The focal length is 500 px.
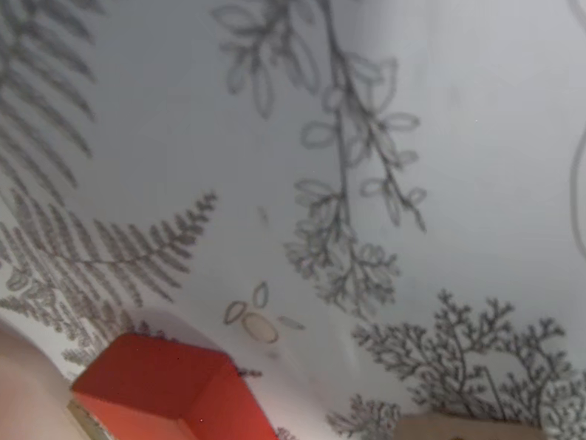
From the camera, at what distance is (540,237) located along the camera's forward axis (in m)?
0.05

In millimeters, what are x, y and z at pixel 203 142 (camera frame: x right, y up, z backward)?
(-11, 10, -77)

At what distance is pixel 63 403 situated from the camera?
0.596ft

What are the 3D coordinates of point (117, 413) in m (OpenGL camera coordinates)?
(-0.033, -0.037, -0.114)

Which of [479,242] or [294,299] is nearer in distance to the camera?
[479,242]

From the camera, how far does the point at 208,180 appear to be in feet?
0.27

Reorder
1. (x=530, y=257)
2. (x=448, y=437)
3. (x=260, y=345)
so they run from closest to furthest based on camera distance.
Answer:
(x=530, y=257) < (x=448, y=437) < (x=260, y=345)

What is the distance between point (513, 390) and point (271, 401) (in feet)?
0.20

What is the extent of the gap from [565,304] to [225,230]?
0.05 m

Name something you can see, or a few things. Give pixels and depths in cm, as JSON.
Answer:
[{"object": "red block", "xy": [194, 427], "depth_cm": 10.6}]

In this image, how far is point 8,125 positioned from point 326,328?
6.0 cm

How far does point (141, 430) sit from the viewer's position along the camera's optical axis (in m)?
0.12

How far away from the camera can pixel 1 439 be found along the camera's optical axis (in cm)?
16.4

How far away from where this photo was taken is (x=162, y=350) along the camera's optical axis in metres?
0.12

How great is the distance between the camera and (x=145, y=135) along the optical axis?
3.27 inches

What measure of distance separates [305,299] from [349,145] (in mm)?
33

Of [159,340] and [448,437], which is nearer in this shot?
[448,437]

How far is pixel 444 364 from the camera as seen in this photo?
78 millimetres
